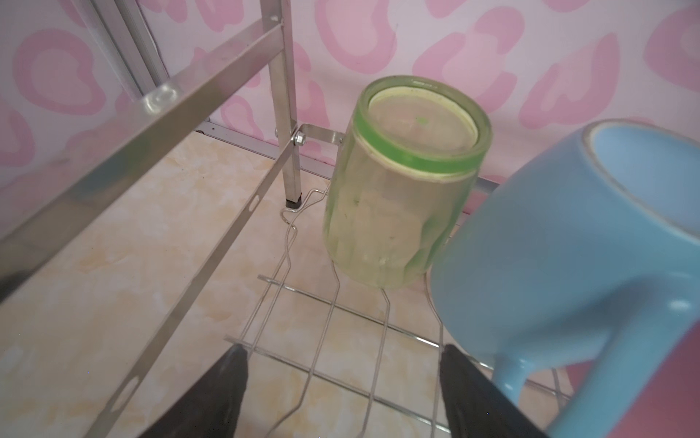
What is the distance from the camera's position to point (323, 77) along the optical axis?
236mm

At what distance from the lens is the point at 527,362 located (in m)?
0.102

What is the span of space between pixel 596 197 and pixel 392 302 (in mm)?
156

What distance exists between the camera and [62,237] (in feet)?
0.204

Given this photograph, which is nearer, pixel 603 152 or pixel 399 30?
pixel 603 152

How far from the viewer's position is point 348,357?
183mm

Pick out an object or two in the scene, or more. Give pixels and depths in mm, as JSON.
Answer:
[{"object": "light-blue mug", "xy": [568, 243], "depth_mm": 81}, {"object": "green cup", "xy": [394, 212], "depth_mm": 116}]

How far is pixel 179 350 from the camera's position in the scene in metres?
0.175

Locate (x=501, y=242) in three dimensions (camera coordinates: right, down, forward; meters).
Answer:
(0.067, 0.009, 0.101)

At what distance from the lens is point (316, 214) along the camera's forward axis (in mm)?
248

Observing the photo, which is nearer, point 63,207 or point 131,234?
point 63,207

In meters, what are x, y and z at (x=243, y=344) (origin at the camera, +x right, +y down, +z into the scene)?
(-0.071, 0.086, 0.180)

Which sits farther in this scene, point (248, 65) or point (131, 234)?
point (131, 234)

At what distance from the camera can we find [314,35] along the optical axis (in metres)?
0.212

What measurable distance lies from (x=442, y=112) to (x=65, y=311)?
0.923 ft

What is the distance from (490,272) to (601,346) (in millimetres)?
38

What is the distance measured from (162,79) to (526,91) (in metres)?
0.381

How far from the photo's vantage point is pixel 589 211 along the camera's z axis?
2.97 inches
